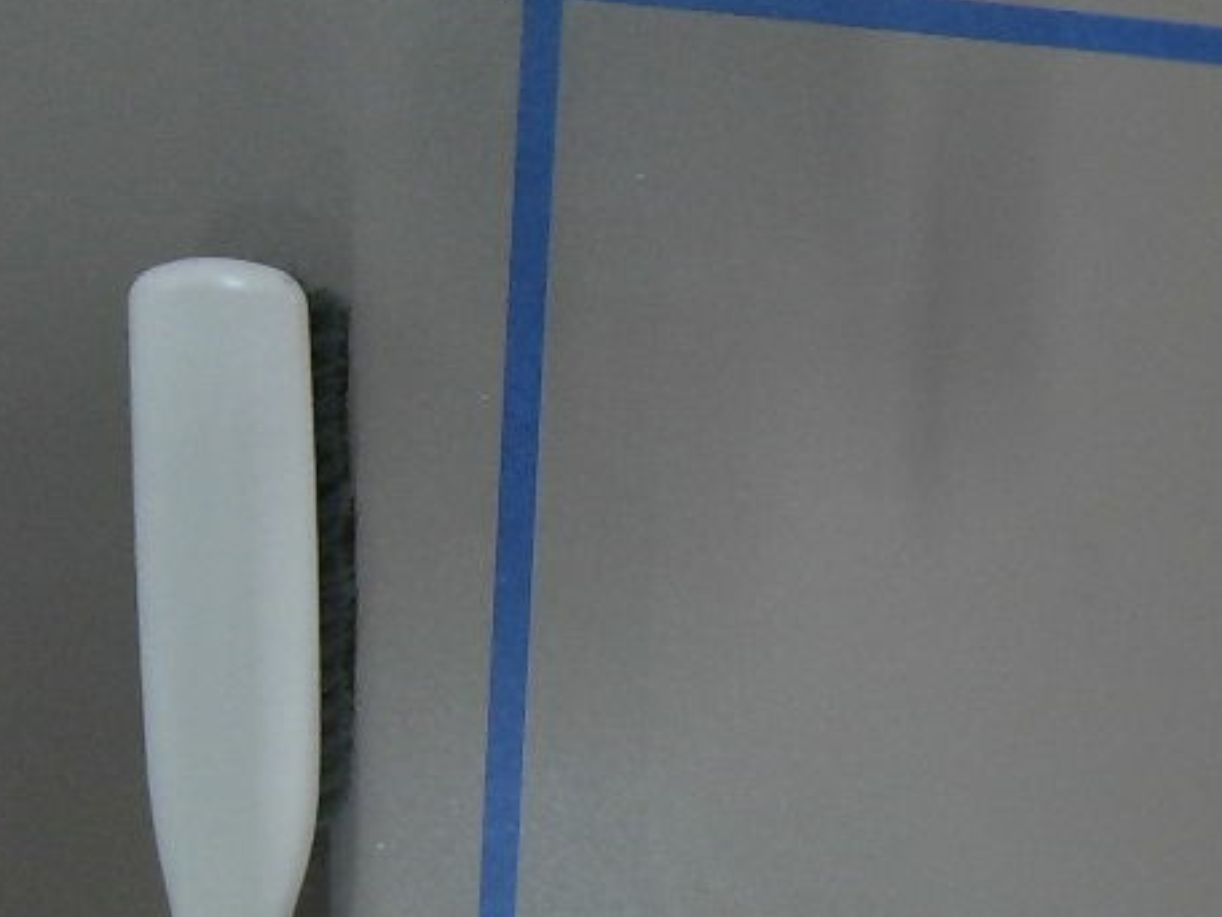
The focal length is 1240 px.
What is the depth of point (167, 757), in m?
0.289
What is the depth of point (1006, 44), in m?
0.329
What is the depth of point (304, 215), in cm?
31.7
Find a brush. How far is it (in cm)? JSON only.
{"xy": [242, 473], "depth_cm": 28.4}
